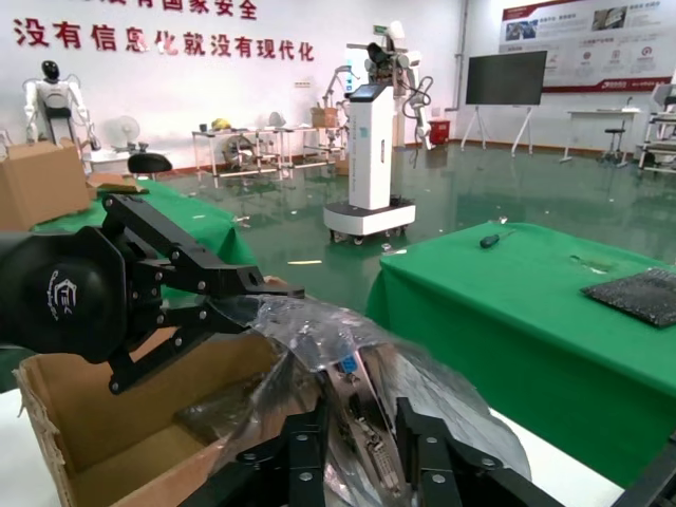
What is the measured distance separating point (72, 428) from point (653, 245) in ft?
12.766

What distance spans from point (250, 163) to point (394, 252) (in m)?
5.181

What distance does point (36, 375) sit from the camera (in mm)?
418

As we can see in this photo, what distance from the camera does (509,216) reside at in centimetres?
391.3

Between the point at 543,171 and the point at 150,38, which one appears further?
the point at 543,171

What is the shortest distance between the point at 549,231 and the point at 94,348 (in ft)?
4.431

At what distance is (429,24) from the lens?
22.682 feet

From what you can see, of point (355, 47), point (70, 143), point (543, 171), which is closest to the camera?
point (70, 143)

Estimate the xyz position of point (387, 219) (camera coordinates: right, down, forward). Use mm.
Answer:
(363, -287, 3219)

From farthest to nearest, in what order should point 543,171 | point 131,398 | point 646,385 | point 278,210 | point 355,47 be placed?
point 355,47
point 543,171
point 278,210
point 646,385
point 131,398

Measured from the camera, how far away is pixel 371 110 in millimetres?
2951

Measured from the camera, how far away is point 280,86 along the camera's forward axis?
238.89 inches

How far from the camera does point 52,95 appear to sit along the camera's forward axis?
4.491 metres

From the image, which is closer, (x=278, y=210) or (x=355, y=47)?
(x=278, y=210)

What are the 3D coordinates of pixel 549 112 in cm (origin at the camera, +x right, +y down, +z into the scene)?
(330.3, -226.8, 647.2)

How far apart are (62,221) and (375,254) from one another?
2.117 m

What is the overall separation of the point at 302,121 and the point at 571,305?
602.8 cm

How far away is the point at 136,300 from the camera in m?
0.236

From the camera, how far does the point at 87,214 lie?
4.983 feet

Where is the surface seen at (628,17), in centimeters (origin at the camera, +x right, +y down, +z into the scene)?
(391.0, -323.6, 554.7)

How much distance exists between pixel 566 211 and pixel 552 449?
4126 mm

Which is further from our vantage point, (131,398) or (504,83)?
(504,83)

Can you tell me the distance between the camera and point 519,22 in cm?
644.5
